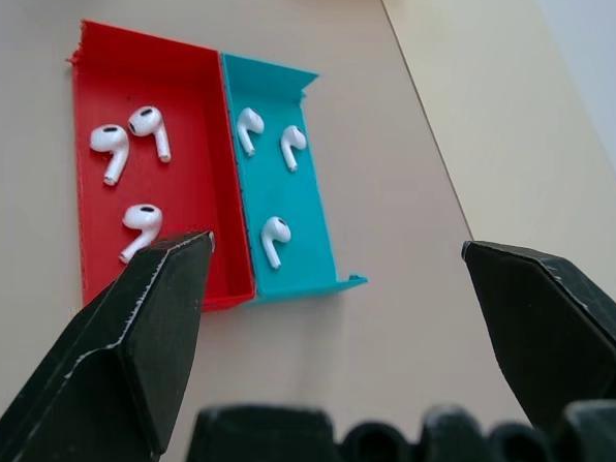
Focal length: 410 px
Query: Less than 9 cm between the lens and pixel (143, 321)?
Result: Yes.
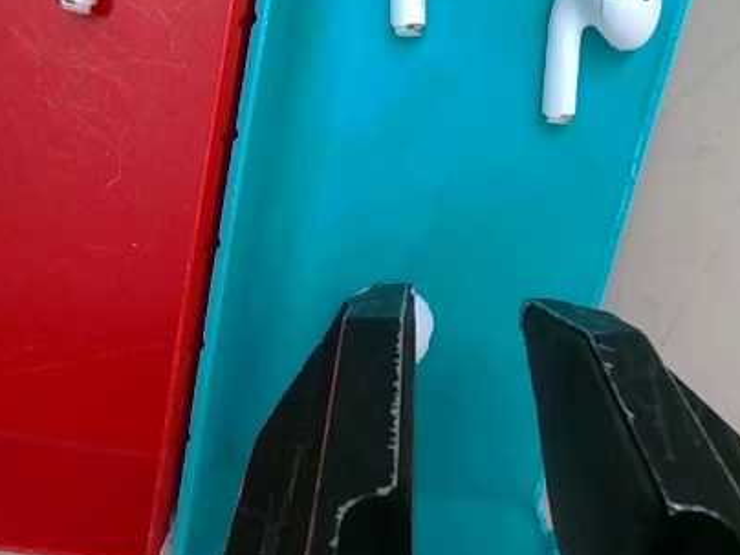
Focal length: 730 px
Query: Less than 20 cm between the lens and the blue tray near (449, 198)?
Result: Yes.
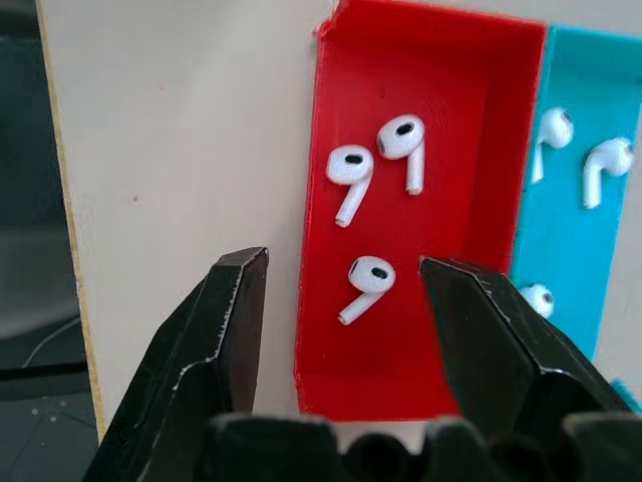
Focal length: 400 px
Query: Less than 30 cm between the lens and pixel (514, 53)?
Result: Yes.
